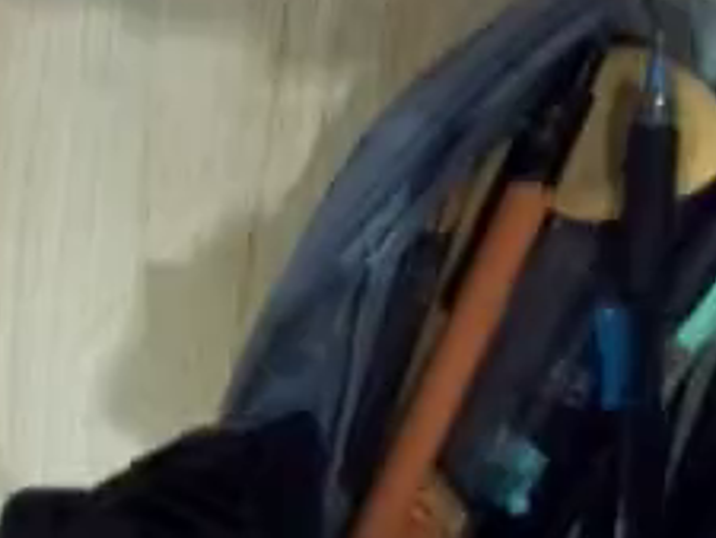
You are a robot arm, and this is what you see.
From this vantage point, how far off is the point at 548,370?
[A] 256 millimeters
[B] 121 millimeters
[A]
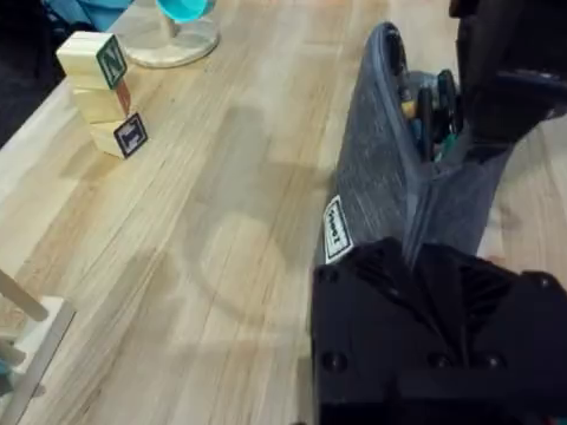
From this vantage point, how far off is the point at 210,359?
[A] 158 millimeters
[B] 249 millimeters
[B]
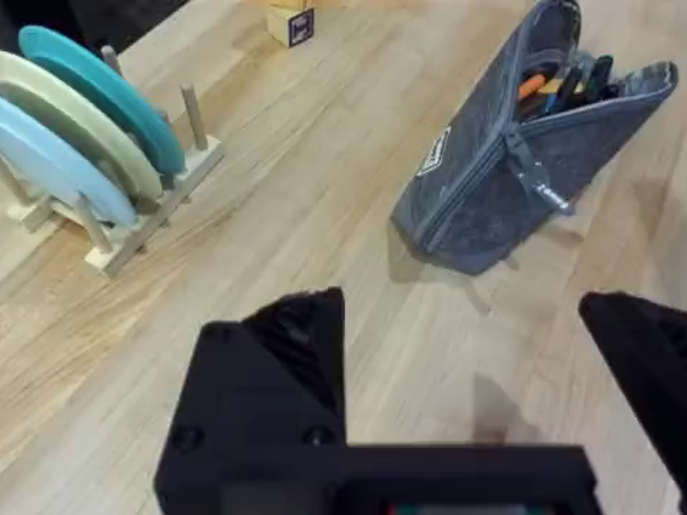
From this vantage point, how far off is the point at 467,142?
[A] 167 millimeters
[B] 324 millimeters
[B]
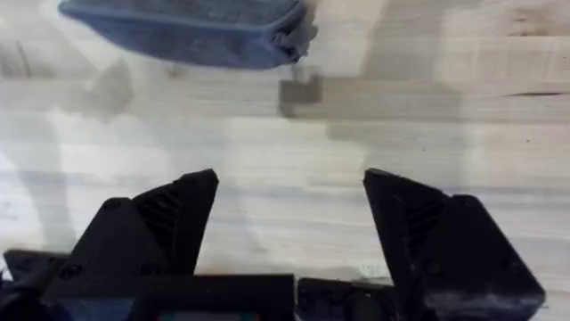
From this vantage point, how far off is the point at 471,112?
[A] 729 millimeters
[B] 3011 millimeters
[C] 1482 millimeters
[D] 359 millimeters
[D]
